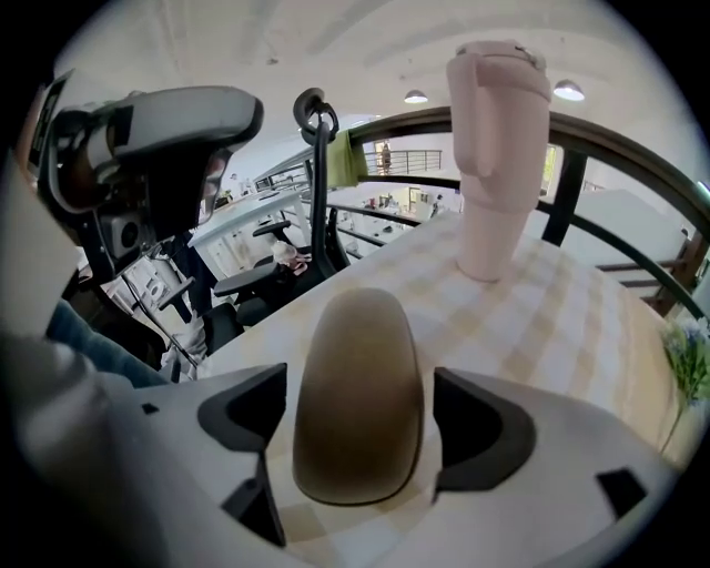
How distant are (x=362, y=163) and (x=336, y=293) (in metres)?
0.839

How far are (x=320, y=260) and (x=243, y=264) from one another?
2.168 m

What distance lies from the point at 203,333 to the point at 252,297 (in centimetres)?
28.3

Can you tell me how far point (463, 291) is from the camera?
0.191 meters

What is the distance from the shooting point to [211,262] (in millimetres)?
900

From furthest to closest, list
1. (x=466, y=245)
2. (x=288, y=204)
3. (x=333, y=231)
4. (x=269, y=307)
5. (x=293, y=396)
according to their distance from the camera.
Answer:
1. (x=288, y=204)
2. (x=333, y=231)
3. (x=269, y=307)
4. (x=466, y=245)
5. (x=293, y=396)

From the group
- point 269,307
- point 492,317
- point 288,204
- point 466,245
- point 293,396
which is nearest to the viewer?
point 293,396

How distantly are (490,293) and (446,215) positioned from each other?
25.9 centimetres

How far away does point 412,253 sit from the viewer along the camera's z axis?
0.871 feet

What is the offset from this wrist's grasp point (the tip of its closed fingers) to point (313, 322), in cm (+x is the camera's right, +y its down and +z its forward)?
(-4.6, -0.9, 9.1)

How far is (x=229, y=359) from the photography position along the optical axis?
0.170 metres

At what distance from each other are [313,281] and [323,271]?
0.165m

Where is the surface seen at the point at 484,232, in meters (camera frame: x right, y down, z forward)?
(0.150, -0.063, 0.164)

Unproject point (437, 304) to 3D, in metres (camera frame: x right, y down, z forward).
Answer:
(0.095, 0.022, 0.185)

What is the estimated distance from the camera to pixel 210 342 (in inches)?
22.52

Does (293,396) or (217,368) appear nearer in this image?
(293,396)

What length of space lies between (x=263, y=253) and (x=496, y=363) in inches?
111.89

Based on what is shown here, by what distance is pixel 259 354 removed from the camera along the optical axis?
0.567ft

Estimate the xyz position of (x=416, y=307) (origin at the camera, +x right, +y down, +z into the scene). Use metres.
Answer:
(0.069, 0.026, 0.187)

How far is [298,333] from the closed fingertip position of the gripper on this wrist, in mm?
102

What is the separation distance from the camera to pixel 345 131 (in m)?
0.625

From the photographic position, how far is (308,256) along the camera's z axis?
94.2 cm

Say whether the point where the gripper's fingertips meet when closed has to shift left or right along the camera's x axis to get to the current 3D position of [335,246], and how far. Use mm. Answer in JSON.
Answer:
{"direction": "left", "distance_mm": 96}

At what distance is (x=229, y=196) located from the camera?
8.812ft

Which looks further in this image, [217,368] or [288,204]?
[288,204]

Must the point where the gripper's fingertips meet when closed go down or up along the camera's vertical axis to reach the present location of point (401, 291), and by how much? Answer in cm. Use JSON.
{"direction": "up", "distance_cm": 4.6}
